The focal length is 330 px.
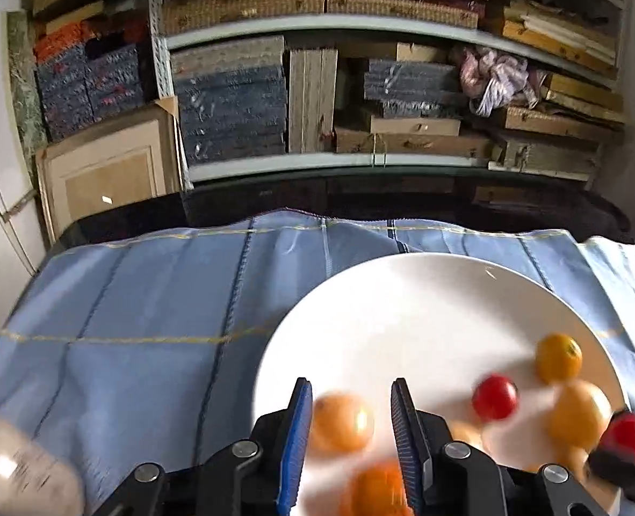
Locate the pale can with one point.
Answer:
[23,475]

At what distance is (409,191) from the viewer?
1.275 metres

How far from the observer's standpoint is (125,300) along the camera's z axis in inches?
11.85

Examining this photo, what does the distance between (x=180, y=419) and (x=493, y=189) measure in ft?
4.584

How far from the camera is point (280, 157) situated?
3.926 ft

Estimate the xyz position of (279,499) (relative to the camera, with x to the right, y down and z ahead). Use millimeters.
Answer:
(-10, 54, 61)

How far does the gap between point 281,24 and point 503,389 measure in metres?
1.136

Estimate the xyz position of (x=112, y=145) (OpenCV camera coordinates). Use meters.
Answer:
(-0.731, -0.420, 0.963)

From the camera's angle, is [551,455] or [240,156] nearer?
[551,455]

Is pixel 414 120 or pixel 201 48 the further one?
pixel 414 120

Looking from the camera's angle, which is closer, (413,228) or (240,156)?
(413,228)

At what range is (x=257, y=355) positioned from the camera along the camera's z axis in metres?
0.238

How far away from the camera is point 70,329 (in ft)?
0.872

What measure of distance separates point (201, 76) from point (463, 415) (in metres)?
1.204

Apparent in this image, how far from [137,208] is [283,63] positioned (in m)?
0.828

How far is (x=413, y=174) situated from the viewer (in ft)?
4.055

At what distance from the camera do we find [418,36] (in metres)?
1.004

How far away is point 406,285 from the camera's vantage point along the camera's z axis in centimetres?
25.9
